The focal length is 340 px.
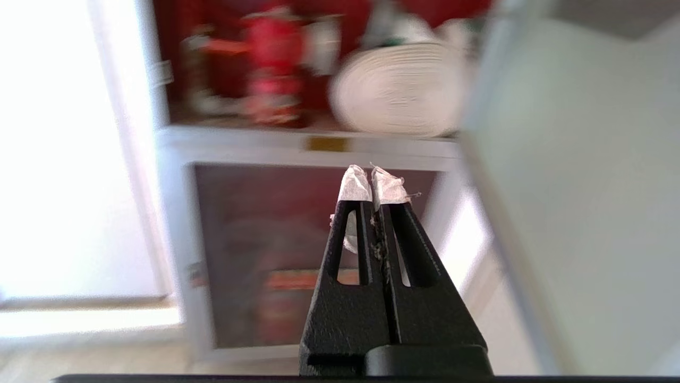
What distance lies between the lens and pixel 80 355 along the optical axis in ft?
3.957

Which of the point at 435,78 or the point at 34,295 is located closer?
the point at 435,78

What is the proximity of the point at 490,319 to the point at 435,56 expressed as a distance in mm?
593

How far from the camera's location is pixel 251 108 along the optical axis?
689mm

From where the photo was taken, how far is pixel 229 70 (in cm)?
69.8

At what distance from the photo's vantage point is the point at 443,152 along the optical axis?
0.720 meters

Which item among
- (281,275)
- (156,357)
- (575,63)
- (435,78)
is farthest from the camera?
(156,357)

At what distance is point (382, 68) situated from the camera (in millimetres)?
651

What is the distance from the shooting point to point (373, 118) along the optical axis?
698mm

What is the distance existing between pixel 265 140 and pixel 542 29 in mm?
478

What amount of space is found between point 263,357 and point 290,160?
741mm

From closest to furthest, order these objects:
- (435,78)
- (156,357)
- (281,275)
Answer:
1. (435,78)
2. (281,275)
3. (156,357)

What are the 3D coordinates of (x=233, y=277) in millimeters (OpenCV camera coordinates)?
(-270, 212, 876)

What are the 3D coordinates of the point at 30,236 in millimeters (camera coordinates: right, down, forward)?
(-881, 120, 979)

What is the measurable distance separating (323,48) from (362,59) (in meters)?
0.075

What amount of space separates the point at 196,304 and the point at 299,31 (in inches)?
28.45

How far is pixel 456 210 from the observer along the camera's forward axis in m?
0.828

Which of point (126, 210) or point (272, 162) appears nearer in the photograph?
point (272, 162)

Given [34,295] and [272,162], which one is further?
[34,295]

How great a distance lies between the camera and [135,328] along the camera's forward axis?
122.6 centimetres

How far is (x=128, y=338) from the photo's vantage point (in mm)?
1250

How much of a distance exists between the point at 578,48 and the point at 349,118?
0.385 m

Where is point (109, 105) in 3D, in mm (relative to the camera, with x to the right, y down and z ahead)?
(-531, -204, 790)
